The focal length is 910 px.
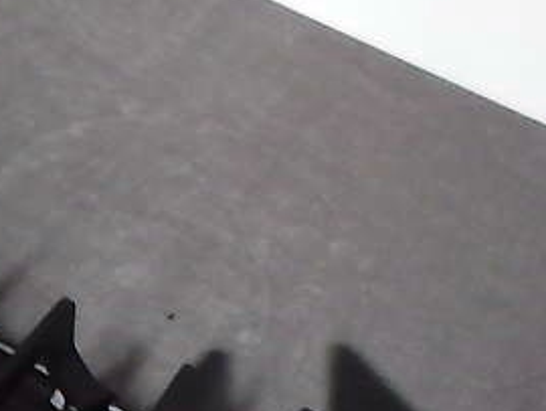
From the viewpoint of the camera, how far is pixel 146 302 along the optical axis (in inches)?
18.29

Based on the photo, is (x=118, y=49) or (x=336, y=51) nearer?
(x=118, y=49)

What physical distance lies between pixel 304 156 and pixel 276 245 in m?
0.08

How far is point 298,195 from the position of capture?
1.769ft

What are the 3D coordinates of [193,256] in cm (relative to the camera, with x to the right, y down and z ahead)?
(-4.3, 2.7, 49.1)

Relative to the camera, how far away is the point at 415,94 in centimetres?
63.1

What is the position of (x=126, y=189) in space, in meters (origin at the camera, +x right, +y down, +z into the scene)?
(-0.083, -0.009, 0.513)

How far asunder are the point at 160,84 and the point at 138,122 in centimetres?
4.0

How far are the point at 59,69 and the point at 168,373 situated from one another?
22.4cm

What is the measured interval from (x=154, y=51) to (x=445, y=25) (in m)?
0.20

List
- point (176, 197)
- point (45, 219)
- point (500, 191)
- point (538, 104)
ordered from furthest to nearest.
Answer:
point (538, 104) > point (500, 191) > point (176, 197) > point (45, 219)

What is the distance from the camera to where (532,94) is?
0.63m

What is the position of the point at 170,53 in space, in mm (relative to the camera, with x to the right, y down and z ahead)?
(-68, -101, 601)

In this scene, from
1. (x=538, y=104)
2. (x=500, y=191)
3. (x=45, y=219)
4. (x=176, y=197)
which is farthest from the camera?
(x=538, y=104)

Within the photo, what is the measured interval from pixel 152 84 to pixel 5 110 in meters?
0.09

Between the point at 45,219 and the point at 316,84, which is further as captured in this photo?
the point at 316,84

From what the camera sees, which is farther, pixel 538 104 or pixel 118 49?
pixel 538 104

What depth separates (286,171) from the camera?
0.55 m

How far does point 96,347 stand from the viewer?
441mm

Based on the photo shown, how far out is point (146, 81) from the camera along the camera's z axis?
57.7cm

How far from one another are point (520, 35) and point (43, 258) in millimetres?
348

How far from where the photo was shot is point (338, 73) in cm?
62.8

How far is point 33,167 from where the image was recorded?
0.51 metres
